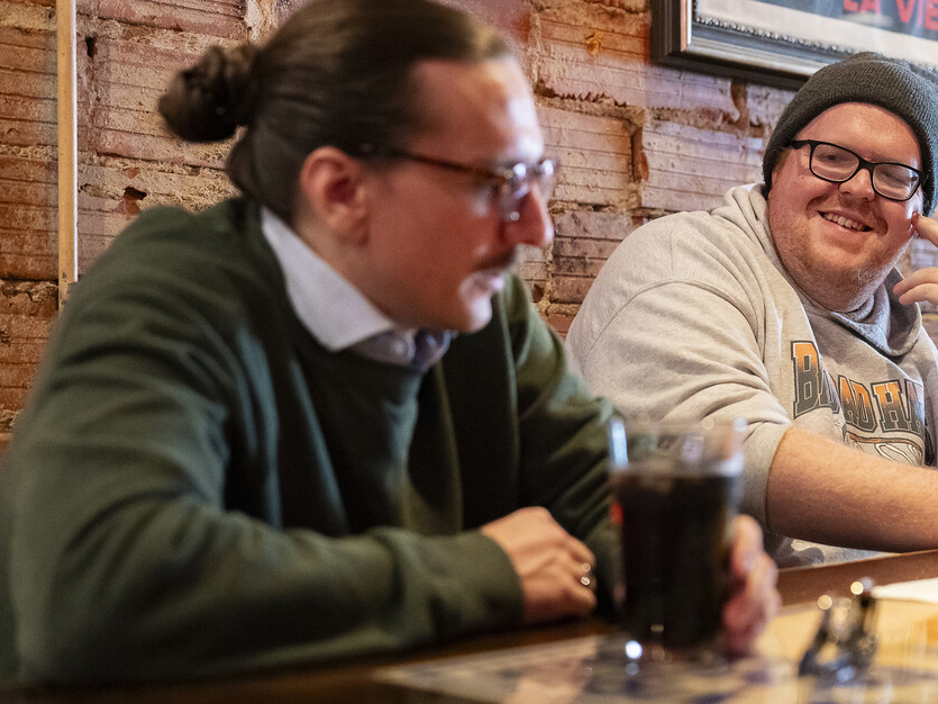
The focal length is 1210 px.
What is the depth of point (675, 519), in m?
0.76
